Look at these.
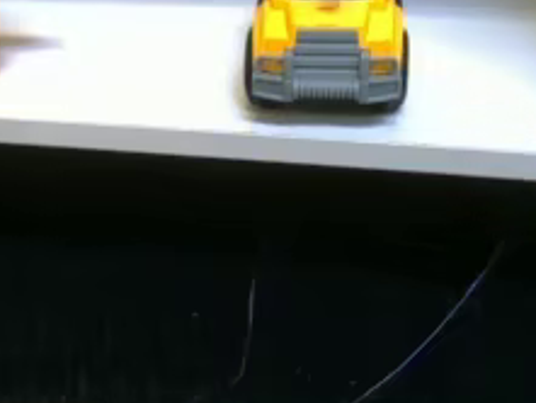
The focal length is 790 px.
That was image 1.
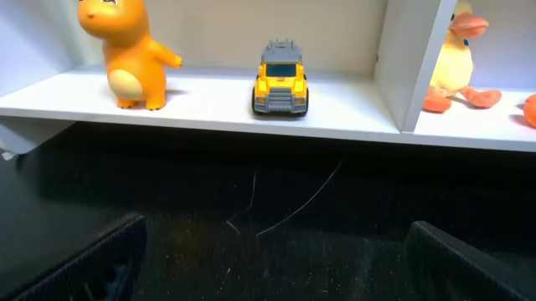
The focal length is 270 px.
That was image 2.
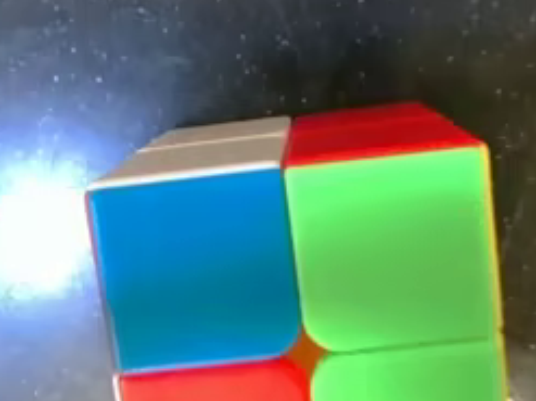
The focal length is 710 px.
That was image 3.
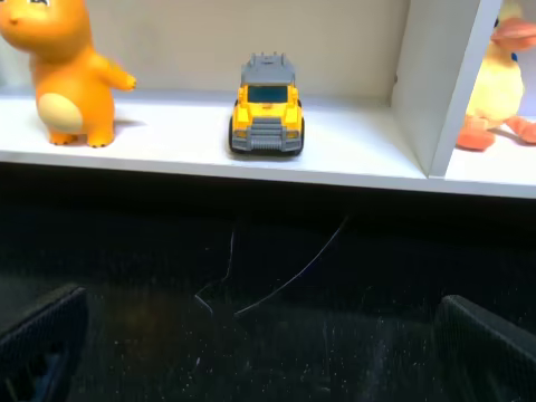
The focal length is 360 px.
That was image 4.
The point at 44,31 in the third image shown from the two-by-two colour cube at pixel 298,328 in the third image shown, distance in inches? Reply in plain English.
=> They're about 3 inches apart.
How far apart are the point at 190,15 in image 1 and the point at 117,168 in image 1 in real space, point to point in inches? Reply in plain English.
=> About 4 inches apart.
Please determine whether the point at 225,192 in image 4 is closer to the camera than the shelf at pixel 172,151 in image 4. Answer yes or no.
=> no
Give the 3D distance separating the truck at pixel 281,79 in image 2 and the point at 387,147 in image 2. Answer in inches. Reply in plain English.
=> Roughly 9 inches in a straight line.
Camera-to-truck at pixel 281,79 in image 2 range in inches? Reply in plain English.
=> It's about 11 inches away.
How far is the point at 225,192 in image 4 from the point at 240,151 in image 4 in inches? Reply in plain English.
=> Approximately 5 inches.
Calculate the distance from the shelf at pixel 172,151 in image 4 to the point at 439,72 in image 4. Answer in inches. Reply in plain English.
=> Around 9 inches, point to point.
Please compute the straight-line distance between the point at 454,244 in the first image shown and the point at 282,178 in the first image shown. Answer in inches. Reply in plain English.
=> Close to 4 inches.
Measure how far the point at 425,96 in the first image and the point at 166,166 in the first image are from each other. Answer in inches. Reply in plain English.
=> The distance is about 7 inches.
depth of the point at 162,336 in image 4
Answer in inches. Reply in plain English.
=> The camera is 10 inches from the point at 162,336 in image 4.
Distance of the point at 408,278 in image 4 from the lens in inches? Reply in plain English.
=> 13 inches.
